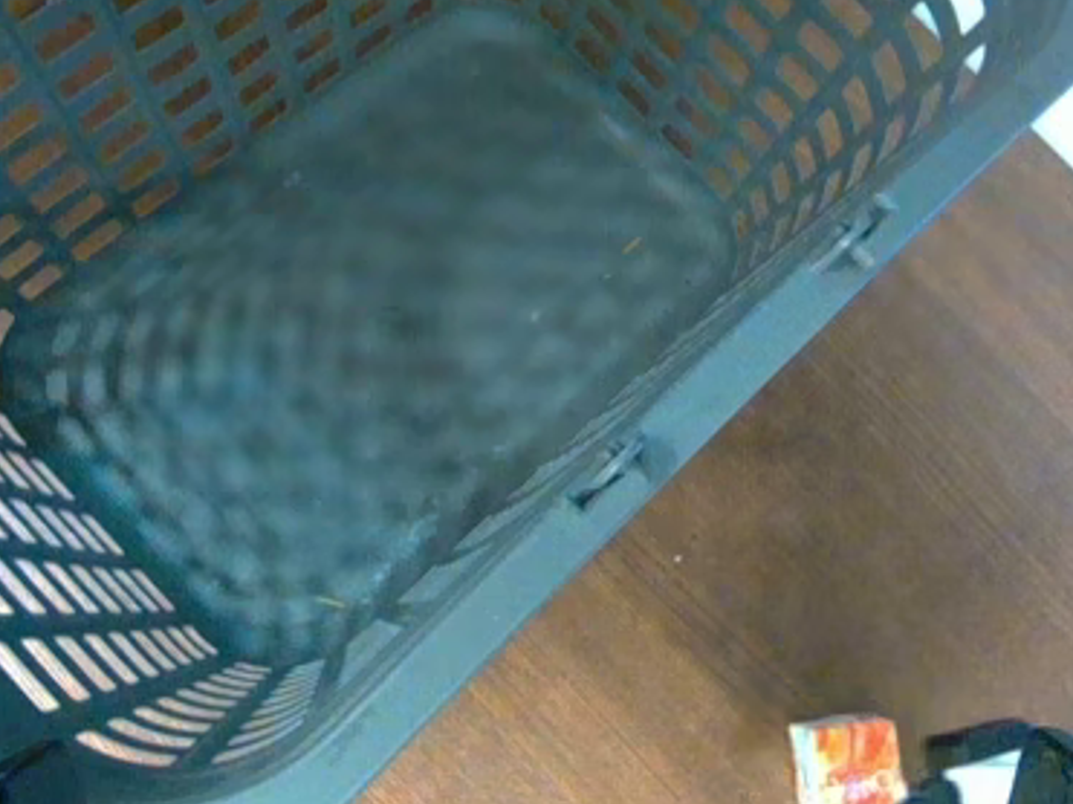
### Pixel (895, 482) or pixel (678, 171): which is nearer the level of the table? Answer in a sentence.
Of pixel (895, 482) and pixel (678, 171), pixel (895, 482) is lower.

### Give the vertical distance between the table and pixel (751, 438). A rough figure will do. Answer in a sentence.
Pixel (751, 438) is 0 centimetres above the table.

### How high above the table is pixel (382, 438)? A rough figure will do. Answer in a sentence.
Pixel (382, 438) is 2 centimetres above the table.

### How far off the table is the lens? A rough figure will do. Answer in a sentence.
The camera is 51 centimetres above the table.

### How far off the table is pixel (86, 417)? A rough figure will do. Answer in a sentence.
Pixel (86, 417) is 2 centimetres above the table.

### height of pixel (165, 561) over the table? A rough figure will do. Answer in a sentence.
Measured up from the table, pixel (165, 561) is at 2 centimetres.

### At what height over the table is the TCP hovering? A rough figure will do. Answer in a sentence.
To bring its tips level with the table, the hand must descend 41 centimetres.

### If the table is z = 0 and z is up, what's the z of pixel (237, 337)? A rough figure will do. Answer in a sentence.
Relative to the table, the height of pixel (237, 337) is 2 centimetres.

